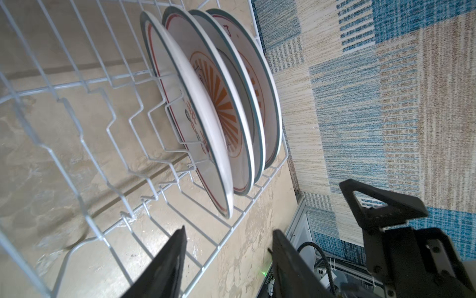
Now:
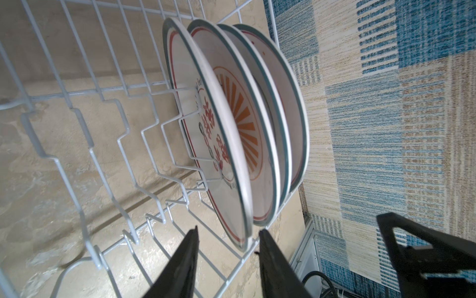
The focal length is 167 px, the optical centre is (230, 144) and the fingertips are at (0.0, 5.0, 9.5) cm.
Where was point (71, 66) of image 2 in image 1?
[53, 61]
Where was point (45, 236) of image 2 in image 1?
[48, 221]
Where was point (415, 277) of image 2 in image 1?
[375, 231]
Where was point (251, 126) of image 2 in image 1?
[229, 105]
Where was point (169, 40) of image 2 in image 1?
[148, 31]
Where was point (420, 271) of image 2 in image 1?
[379, 226]
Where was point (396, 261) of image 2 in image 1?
[360, 221]
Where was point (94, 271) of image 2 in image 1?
[98, 250]
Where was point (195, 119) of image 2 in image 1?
[180, 106]
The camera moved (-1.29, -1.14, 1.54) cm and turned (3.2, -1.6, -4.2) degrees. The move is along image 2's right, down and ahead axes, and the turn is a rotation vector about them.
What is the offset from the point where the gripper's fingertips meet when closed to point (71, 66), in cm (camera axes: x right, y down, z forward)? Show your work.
Match in image 1: (53, 61)
Lens distortion: small
With the camera's turn undone = (53, 61) rotated by (-3.2, 1.6, 4.2) degrees = (73, 63)
Shift in y = 63 - 66 = -3 px, too small to triangulate
Depth by eye ≈ 17.3 cm
Right of the camera ≈ -16.6 cm
Down from the camera ≈ -7.6 cm
From the fingertips = (right, down, depth) - fingertips = (-16.6, -7.6, 17.3) - (0.0, 5.0, 9.5) = (-16.6, -12.6, 7.8) cm
Between the fingers? no
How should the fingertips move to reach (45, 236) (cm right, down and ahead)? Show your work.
Match in image 1: (48, 221)
Lens distortion: small
With the camera's turn undone = (48, 221) rotated by (-3.2, 1.6, 4.2) degrees = (48, 217)
Shift in y = 217 - 236 = -19 px
Pixels from centre = 217 - 144 = 73 px
Depth = (focal length * move down - pixels from centre * move ahead) / shift = (167 * (-1.14) - 73 * 1.54) / (-19) = (-190.38 - 112.42) / (-19) = -302.8 / (-19) = 15.9 cm
Right of the camera ≈ -17.7 cm
Down from the camera ≈ 8.2 cm
From the fingertips = (right, down, depth) - fingertips = (-17.7, 8.2, 15.9) - (0.0, 5.0, 9.5) = (-17.7, 3.2, 6.4) cm
Between the fingers? no
